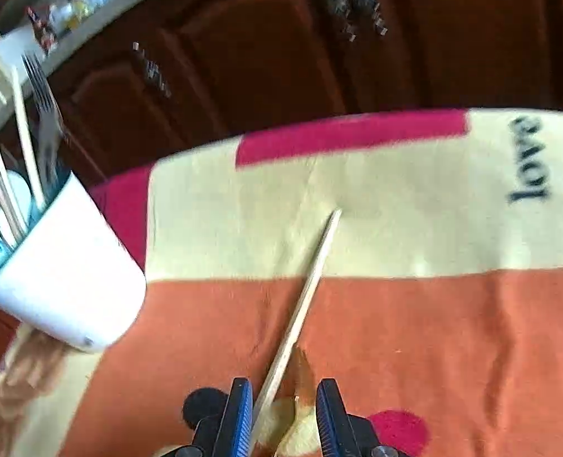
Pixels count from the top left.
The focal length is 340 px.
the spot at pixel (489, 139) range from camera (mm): 172
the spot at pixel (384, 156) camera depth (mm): 200
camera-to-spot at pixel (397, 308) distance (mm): 171
